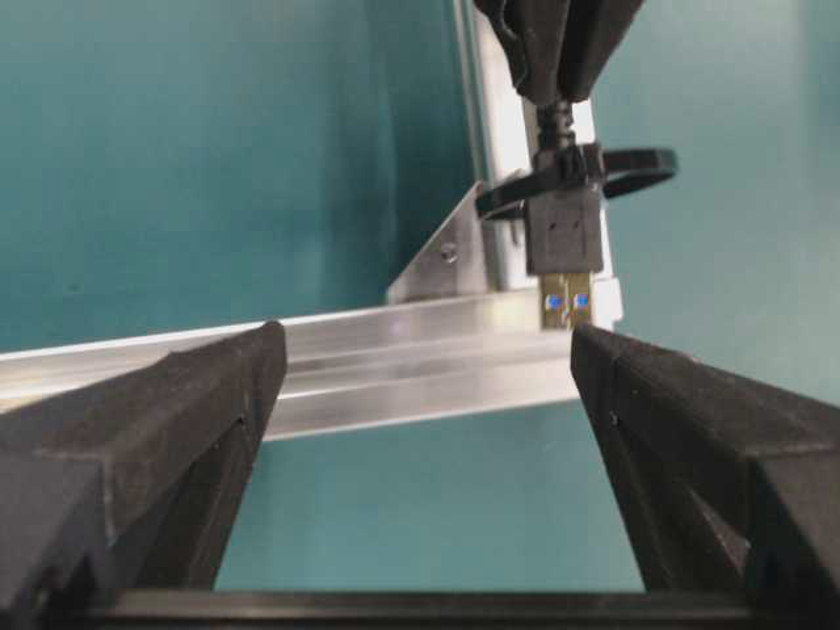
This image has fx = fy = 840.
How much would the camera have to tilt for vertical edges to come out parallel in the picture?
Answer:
83°
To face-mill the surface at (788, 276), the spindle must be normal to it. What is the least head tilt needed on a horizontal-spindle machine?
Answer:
90°
